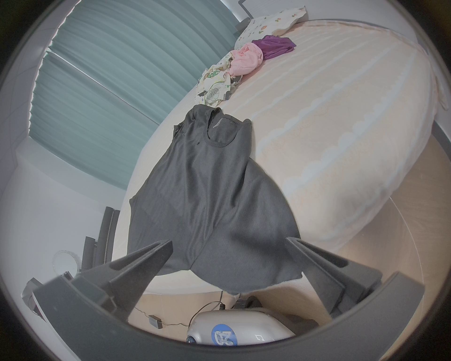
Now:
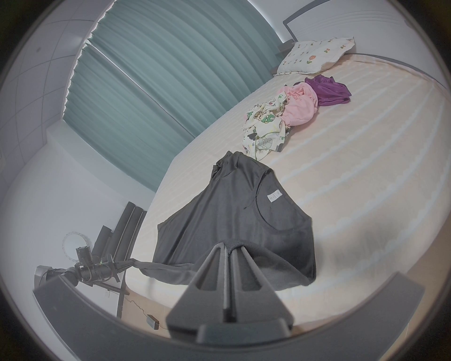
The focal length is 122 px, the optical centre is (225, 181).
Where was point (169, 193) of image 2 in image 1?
[137, 179]
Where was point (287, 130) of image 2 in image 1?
[232, 80]
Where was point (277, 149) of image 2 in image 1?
[225, 98]
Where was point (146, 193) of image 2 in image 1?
[121, 193]
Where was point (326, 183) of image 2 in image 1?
[269, 103]
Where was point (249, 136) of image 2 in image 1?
[199, 95]
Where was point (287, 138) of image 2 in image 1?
[233, 87]
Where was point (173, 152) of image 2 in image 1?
[141, 145]
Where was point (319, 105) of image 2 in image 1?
[265, 58]
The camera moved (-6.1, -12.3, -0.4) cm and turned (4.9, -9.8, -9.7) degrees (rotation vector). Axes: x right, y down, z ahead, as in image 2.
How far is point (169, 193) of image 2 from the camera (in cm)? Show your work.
Same point in image 1: (137, 179)
Lens distortion: too large to triangulate
Estimated depth ≈ 81.1 cm
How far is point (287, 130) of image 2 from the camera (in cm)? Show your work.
Same point in image 1: (232, 80)
Lens distortion: too large to triangulate
Estimated depth ≈ 33.7 cm
